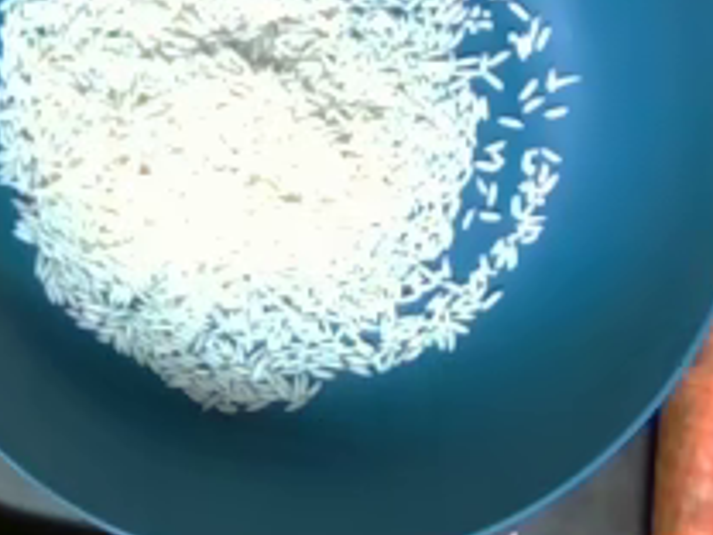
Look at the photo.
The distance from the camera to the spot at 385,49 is 289 mm.
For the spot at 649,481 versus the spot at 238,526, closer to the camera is the spot at 238,526.
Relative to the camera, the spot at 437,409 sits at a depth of 303 mm.
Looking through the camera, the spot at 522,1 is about 294 mm away.
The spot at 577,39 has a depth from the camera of 295 mm.
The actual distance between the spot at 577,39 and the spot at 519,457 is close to 109 mm.
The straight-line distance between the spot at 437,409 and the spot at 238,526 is 62 mm.
